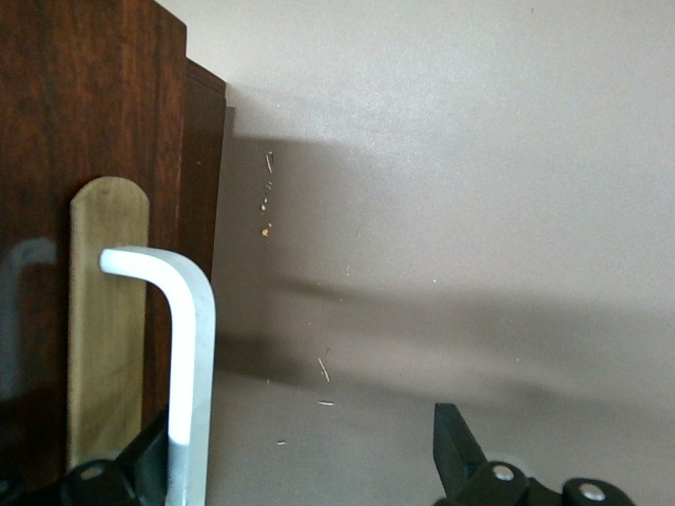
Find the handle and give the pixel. column 192, row 349
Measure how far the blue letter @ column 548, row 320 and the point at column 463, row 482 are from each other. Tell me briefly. I can't answer that: there isn't a blue letter in the photo.
